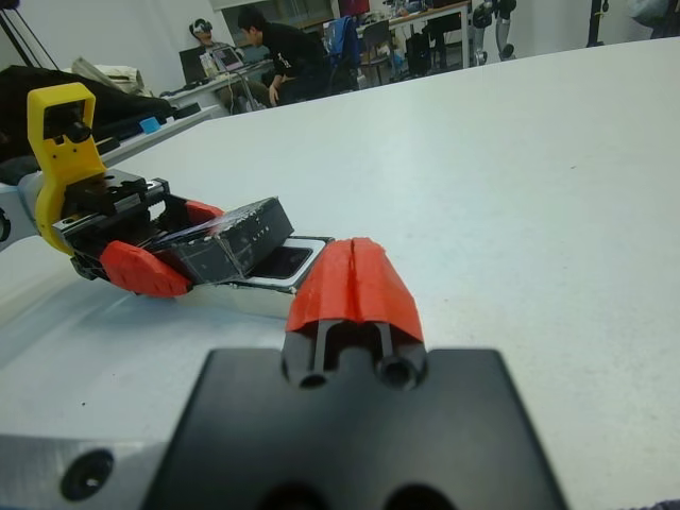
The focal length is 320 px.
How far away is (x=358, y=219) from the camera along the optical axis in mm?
249

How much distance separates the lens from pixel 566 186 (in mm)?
215

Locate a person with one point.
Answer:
[271, 47]

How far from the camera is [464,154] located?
300 millimetres

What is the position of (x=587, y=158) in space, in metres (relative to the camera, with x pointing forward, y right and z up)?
(0.239, 0.180, 0.088)

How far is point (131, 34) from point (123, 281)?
10.615 ft

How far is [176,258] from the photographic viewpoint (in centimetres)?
18.7

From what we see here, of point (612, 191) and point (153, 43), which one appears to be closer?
point (612, 191)

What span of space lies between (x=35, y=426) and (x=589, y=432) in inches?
9.52

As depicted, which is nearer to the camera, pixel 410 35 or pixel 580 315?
pixel 580 315

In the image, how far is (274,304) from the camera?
0.172m

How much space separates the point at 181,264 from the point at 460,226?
0.175 metres

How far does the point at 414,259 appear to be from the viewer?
0.190 m

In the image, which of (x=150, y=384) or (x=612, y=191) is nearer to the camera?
(x=150, y=384)

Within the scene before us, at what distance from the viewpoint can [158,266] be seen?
0.622ft

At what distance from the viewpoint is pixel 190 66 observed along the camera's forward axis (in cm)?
253.9

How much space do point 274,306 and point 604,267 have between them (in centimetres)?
16.5

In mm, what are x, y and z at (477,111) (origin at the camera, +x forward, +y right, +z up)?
(391, 158, 203)
